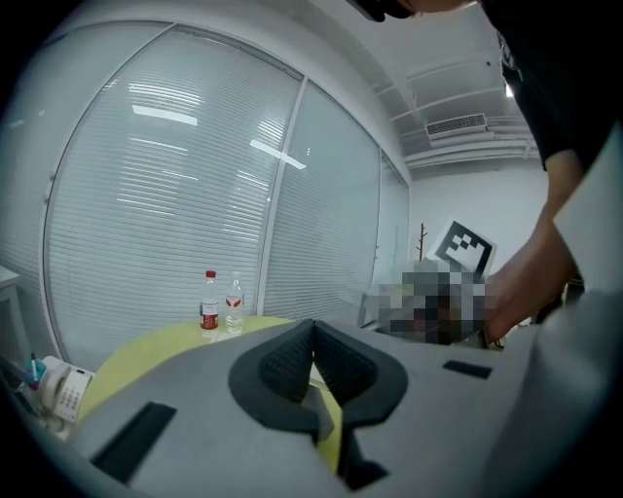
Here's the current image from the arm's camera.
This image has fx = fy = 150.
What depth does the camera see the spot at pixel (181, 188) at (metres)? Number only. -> 0.471
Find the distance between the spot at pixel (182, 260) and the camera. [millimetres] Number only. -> 493
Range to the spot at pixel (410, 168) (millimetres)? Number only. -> 2112
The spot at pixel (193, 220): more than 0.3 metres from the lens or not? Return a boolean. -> true
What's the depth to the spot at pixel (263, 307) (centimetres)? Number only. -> 69.4
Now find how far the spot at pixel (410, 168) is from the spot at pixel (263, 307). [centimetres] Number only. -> 296.8
